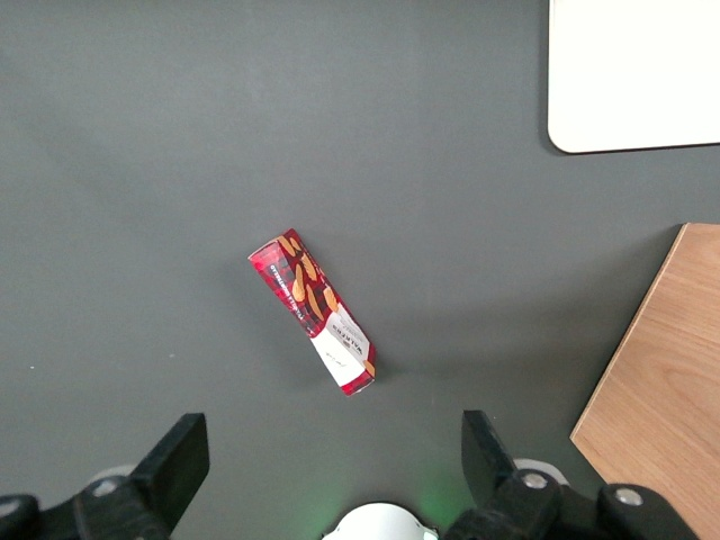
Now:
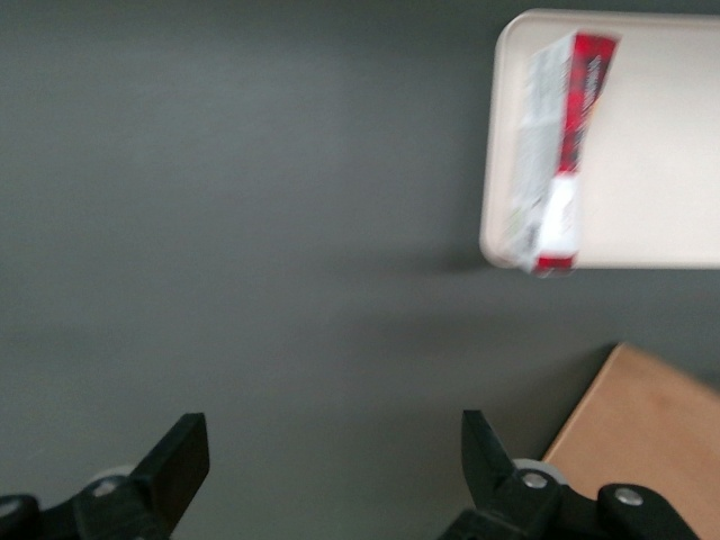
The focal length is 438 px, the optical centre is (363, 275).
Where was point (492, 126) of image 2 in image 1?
[549, 25]
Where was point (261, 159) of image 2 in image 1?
[350, 75]
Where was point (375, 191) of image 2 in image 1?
[449, 95]
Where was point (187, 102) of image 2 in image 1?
[287, 33]
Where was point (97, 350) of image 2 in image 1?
[218, 258]
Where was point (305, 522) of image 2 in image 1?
[403, 414]
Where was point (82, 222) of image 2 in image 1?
[205, 144]
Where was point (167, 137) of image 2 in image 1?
[272, 65]
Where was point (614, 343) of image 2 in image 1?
[681, 224]
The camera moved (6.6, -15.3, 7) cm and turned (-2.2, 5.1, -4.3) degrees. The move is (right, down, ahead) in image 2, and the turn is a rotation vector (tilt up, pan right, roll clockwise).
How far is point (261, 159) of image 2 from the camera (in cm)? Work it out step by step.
Same point in image 1: (350, 75)
Lens distortion: small
Corrected for the turn = (350, 75) rotated by (2.2, -5.1, 4.3) degrees = (326, 51)
Shift in y = 51 - 159 = -108 px
Pixels from centre = 51 - 275 = -224 px
Depth = (focal length * move down - pixels from centre * move ahead) / shift = (438 * (-15.3) - (-224) * 7) / (-108) = (-6701.4 - (-1568)) / (-108) = -5133.4 / (-108) = 47.5 cm
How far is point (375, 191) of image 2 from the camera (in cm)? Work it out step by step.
Same point in image 1: (449, 95)
Lens distortion: small
Corrected for the turn = (449, 95) rotated by (2.2, -5.1, 4.3) degrees = (424, 83)
Shift in y = 83 - 191 = -108 px
Pixels from centre = 83 - 275 = -192 px
Depth = (focal length * move down - pixels from centre * move ahead) / shift = (438 * (-15.3) - (-192) * 7) / (-108) = (-6701.4 - (-1344)) / (-108) = -5357.4 / (-108) = 49.6 cm
